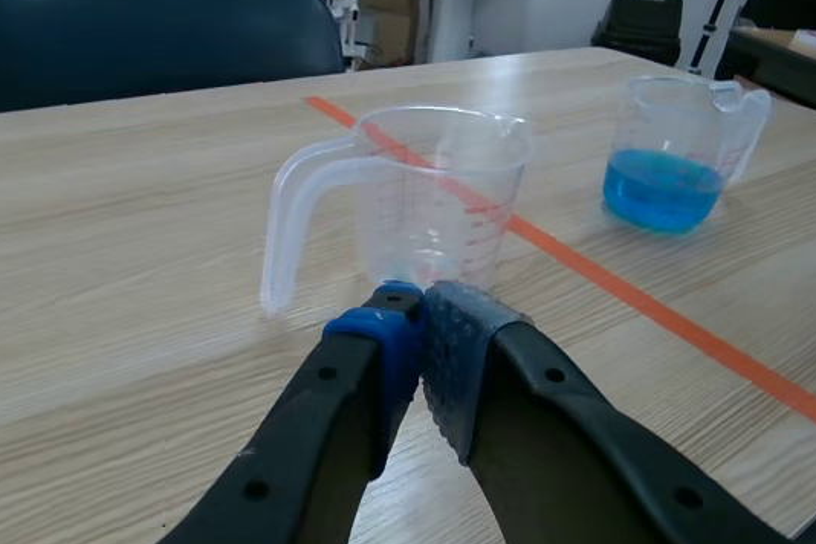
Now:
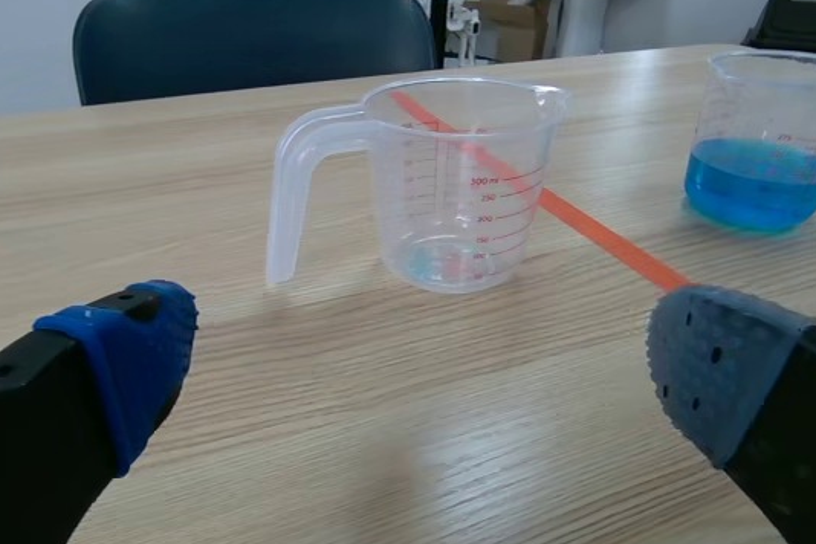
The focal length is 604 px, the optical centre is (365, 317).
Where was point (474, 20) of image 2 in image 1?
[353, 8]
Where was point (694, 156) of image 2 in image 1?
[613, 168]
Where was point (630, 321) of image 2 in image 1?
[590, 321]
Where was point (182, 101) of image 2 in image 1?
[102, 108]
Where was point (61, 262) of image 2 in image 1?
[38, 297]
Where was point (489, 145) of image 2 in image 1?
[480, 179]
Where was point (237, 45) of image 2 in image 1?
[146, 45]
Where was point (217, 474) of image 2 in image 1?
hidden
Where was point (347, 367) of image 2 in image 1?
hidden
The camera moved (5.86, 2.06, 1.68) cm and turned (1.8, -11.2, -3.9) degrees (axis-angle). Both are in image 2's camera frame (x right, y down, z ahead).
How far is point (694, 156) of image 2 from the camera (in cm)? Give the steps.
In image 1: (613, 168)
Lens distortion: small
Corrected for the turn = (613, 168) rotated by (-1.8, 11.2, 3.9) degrees = (773, 196)
Disparity in x = 773 - 694 = 79 px
Pixels from centre = 773 - 365 = 408 px
Depth = (focal length * move right - pixels from centre * move ahead) / disparity = (604 * 5.86 - 408 * 1.68) / 79 = (3539.44 - 685.44) / 79 = 2854 / 79 = 36.1 cm
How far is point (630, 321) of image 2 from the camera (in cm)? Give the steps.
In image 1: (590, 321)
Lens distortion: small
Corrected for the turn = (590, 321) rotated by (-1.8, 11.2, 3.9) degrees = (736, 363)
Disparity in x = 736 - 630 = 106 px
Pixels from centre = 736 - 365 = 371 px
Depth = (focal length * move right - pixels from centre * move ahead) / disparity = (604 * 5.86 - 371 * 1.68) / 106 = (3539.44 - 623.28) / 106 = 2916.16 / 106 = 27.5 cm
